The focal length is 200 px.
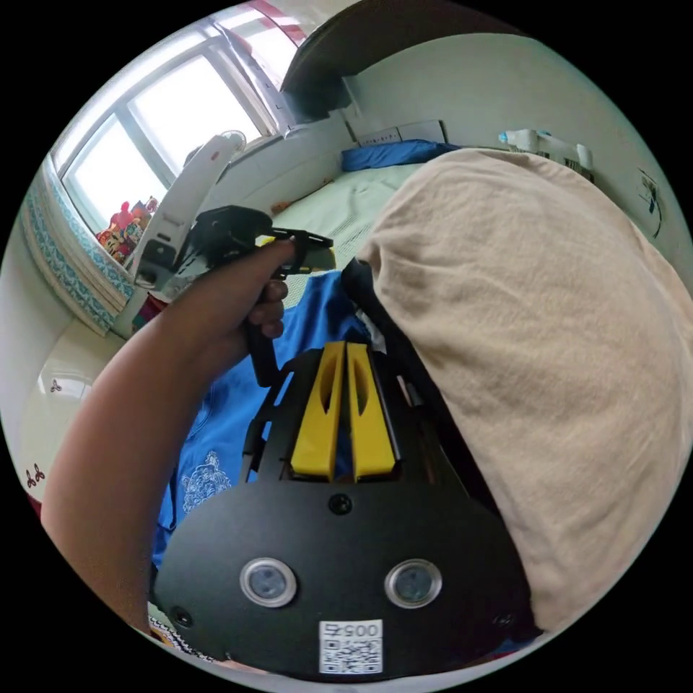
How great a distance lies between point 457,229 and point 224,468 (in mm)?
361

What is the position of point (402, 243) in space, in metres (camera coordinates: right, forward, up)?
(0.031, 0.106, 0.063)

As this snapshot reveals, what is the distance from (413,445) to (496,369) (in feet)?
0.140

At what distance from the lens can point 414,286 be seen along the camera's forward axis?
0.334 ft

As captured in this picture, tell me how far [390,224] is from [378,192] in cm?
64.4

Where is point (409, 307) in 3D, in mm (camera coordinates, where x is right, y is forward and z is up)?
(33, 104, 23)

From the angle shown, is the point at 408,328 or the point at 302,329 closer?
the point at 408,328

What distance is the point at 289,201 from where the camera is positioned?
1.123m

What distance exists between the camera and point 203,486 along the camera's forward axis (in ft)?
0.729

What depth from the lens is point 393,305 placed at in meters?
0.111

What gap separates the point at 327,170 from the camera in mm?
1075

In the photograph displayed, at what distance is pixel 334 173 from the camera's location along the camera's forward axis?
1.098 m

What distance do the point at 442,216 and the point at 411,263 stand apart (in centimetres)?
3.8

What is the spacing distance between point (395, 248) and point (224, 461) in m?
0.328

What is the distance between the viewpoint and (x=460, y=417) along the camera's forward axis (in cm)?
7.9

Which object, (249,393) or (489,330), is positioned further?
(249,393)

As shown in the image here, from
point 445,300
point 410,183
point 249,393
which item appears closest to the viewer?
point 445,300

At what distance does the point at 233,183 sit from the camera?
35.58 inches

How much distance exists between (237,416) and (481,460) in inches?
11.82

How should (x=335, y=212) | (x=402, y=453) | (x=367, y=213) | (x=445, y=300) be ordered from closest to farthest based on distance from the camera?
(x=402, y=453) < (x=445, y=300) < (x=367, y=213) < (x=335, y=212)

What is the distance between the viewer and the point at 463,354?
78 millimetres

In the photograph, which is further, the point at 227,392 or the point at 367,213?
the point at 367,213

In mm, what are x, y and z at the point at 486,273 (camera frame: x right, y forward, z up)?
(62, 75, 35)
